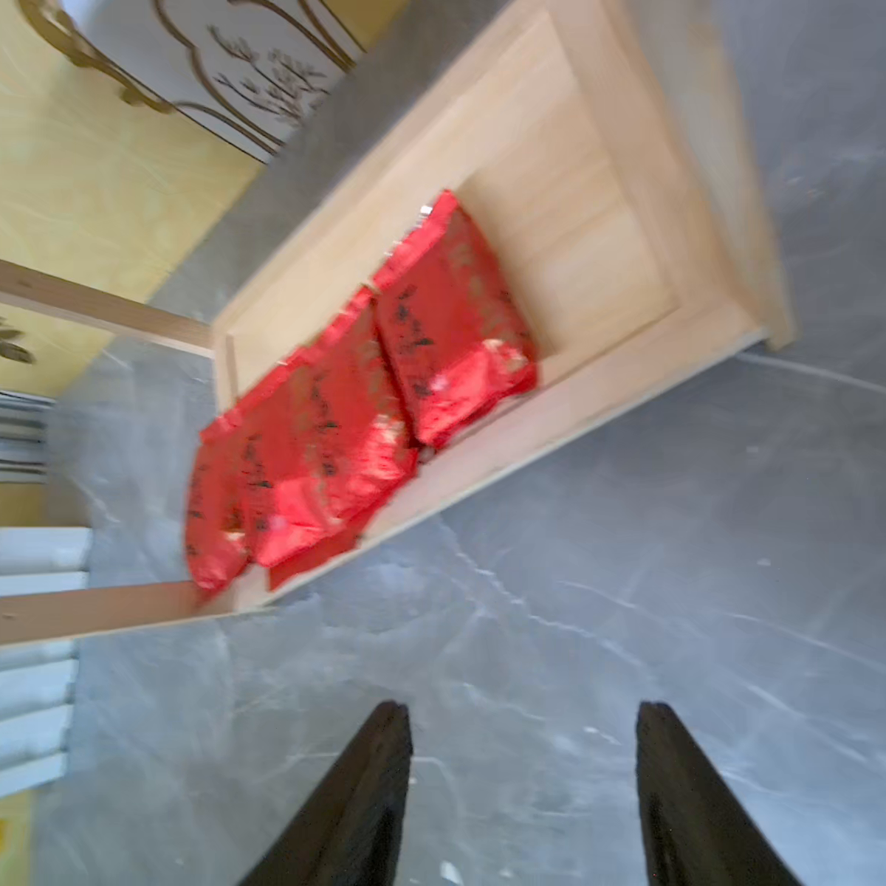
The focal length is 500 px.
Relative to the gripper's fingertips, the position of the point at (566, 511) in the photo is higher.
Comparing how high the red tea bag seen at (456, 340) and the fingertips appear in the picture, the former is higher.
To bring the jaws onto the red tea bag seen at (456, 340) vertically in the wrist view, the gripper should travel 37 mm up.
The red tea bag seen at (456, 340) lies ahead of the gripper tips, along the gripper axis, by 123 mm.
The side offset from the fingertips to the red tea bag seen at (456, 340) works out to 23 mm to the left.
